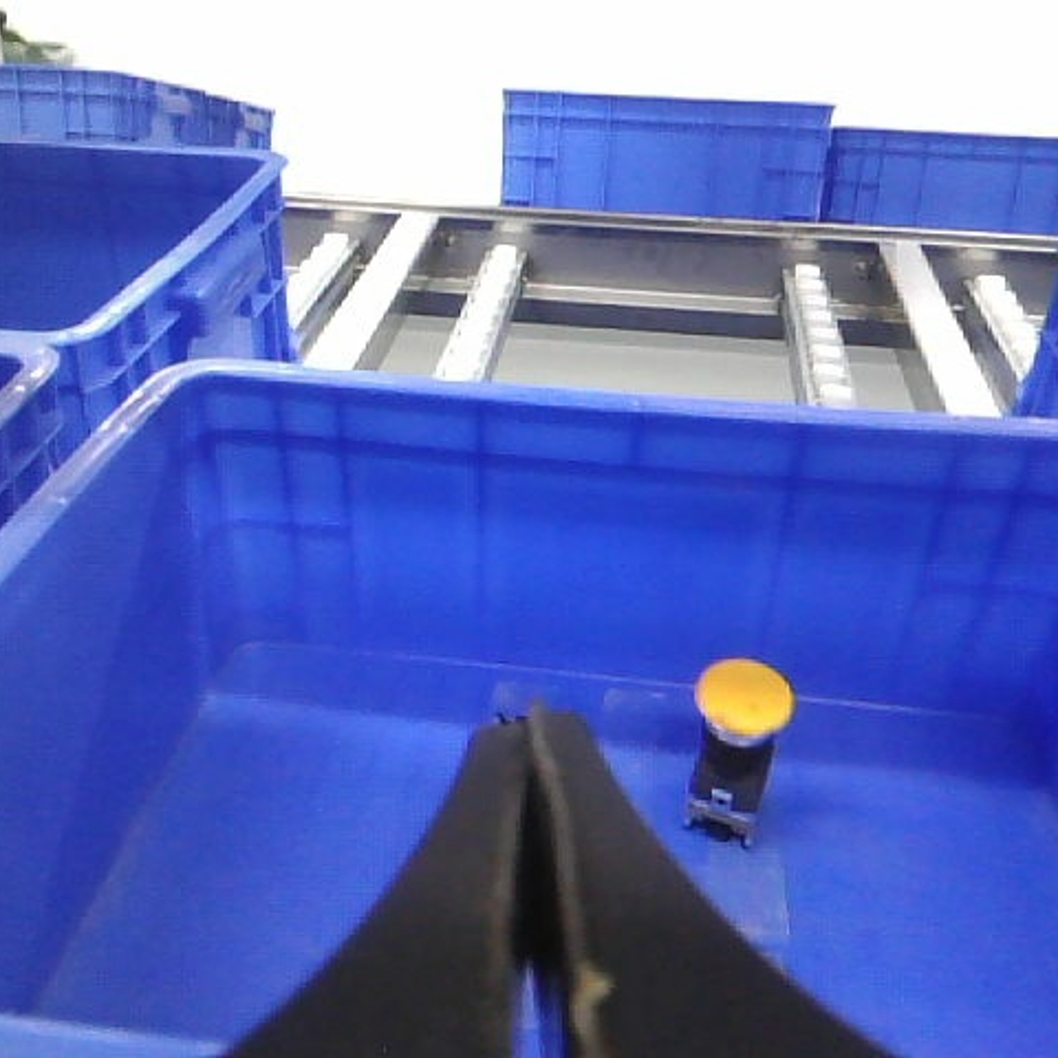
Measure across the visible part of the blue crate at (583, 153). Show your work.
Actual span: about 42.4 cm
Edges: (505, 148), (824, 163)
Span in the image = sqrt((824 - 505)^2 + (163 - 148)^2) = 319 px
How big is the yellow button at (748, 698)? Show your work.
Actual span: about 3.8 cm
Edges: (697, 698), (792, 698)
Span in the image = 792 - 697 = 95 px
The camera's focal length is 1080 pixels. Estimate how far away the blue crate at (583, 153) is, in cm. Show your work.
Distance from the camera = focal length * actual span / span in the image = 1080 * 42.4 / 319 = 143.5 cm
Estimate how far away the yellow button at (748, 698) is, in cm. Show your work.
Distance from the camera = focal length * actual span / span in the image = 1080 * 3.8 / 95 = 43.2 cm
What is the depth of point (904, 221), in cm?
174.1
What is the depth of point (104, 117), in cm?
151.6
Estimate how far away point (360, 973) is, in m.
0.071
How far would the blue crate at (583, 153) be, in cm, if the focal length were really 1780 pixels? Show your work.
Distance from the camera = focal length * actual span / span in the image = 1780 * 42.4 / 319 = 236.6 cm
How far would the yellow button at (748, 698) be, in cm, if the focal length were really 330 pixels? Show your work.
Distance from the camera = focal length * actual span / span in the image = 330 * 3.8 / 95 = 13.2 cm
